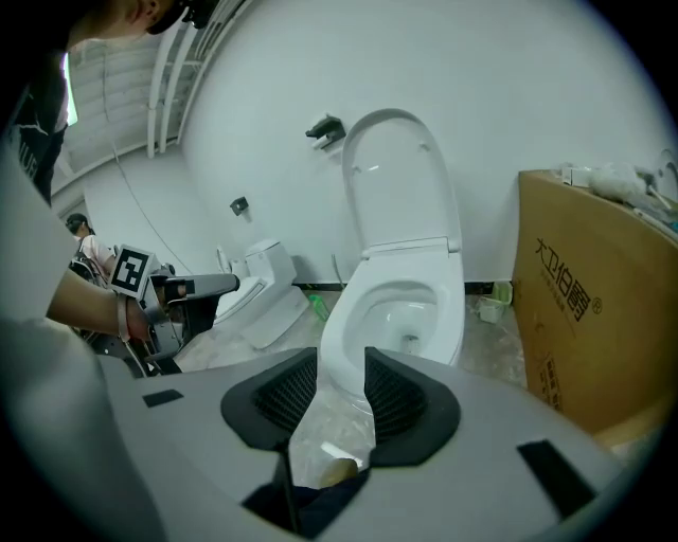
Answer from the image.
The surface at (x=451, y=173) lies at a distance from the bowl at (x=397, y=312) of about 644 mm.
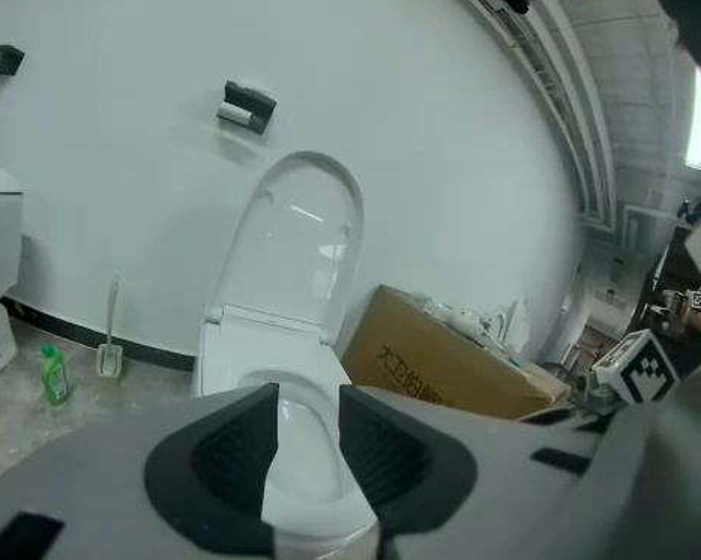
The surface at (x=308, y=78) lies at a distance from the raised lid at (x=302, y=248) of about 645 mm.
